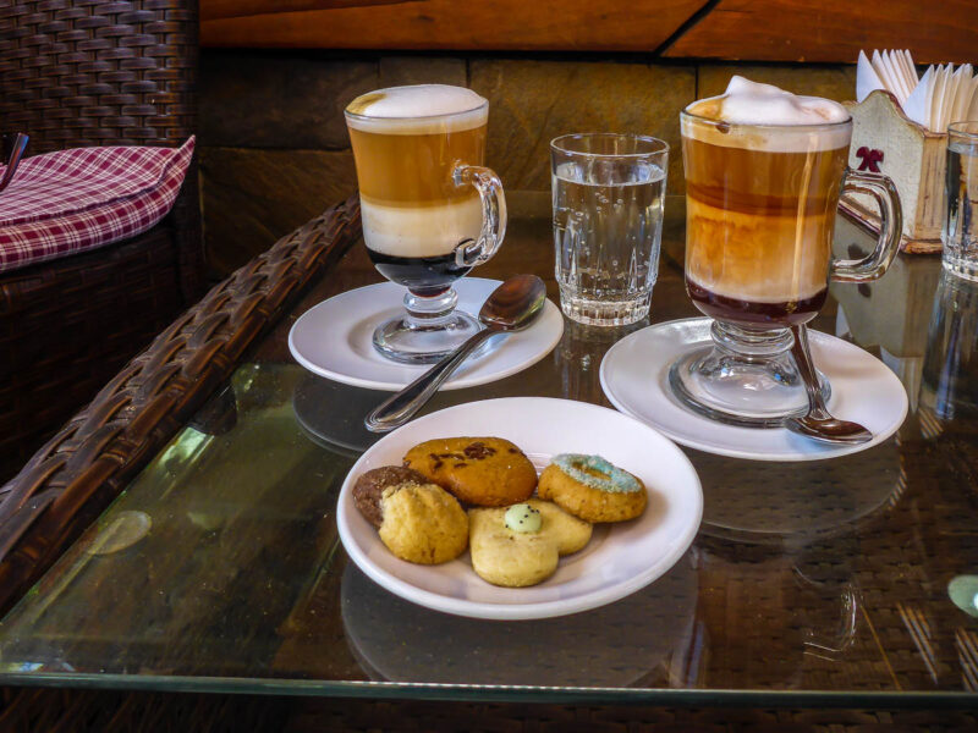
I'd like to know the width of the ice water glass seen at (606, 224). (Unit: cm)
5.6 centimetres
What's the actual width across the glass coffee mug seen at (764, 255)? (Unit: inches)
3.5 inches
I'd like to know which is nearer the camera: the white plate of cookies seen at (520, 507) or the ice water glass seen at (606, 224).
the white plate of cookies
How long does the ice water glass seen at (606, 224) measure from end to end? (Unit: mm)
102 millimetres
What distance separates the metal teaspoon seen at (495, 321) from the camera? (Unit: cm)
70.9 centimetres
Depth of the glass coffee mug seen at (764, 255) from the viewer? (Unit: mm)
630 millimetres
